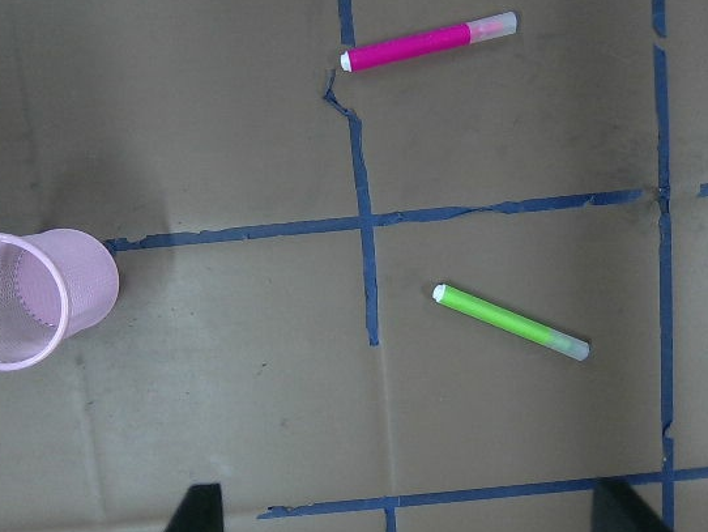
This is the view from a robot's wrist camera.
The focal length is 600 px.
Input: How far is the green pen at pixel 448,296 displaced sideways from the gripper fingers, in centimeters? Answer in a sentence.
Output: In the left-right direction, the green pen at pixel 448,296 is displaced from the claw by 5.8 cm to the right.
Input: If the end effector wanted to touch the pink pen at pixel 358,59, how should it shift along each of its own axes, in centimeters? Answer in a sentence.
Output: In the end effector's own frame, reaching the pink pen at pixel 358,59 takes a move of 1.4 cm to the left, 19.3 cm up and 31.4 cm forward.
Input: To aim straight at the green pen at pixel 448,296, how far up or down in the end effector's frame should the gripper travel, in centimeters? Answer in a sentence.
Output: On the wrist cam picture, the green pen at pixel 448,296 is away from where the fingers aim, vertically, by 1.2 cm up.
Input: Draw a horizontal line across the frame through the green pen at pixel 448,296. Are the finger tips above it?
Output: No.
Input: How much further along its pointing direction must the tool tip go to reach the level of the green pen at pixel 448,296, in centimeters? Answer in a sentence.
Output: For the fingertips to be even with the green pen at pixel 448,296, the arm must advance 32.2 cm.
